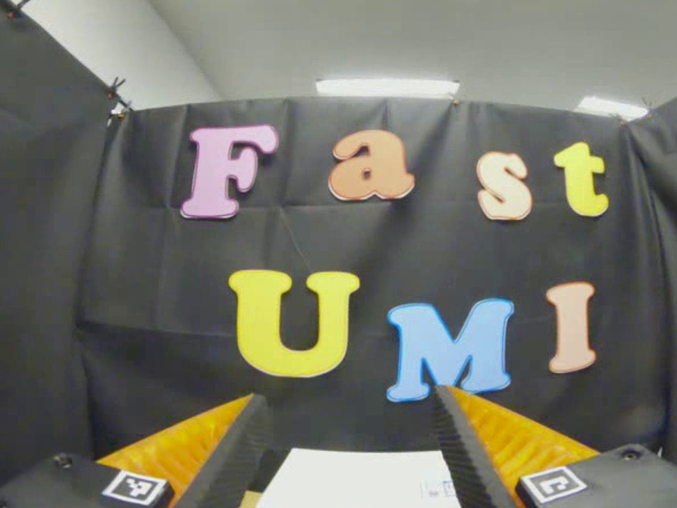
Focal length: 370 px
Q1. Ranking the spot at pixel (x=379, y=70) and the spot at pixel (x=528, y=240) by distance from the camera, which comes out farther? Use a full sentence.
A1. Between the spot at pixel (x=379, y=70) and the spot at pixel (x=528, y=240), the one lying at greater depth is the spot at pixel (x=379, y=70).

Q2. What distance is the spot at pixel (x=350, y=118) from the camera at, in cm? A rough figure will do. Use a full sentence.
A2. The spot at pixel (x=350, y=118) has a depth from the camera of 115 centimeters.

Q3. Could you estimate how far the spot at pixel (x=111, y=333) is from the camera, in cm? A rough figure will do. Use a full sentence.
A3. The range from the camera to the spot at pixel (x=111, y=333) is 91 centimeters.

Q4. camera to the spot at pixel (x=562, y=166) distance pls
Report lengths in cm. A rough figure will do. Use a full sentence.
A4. Seen from the camera, the spot at pixel (x=562, y=166) lies at a depth of 108 centimeters.

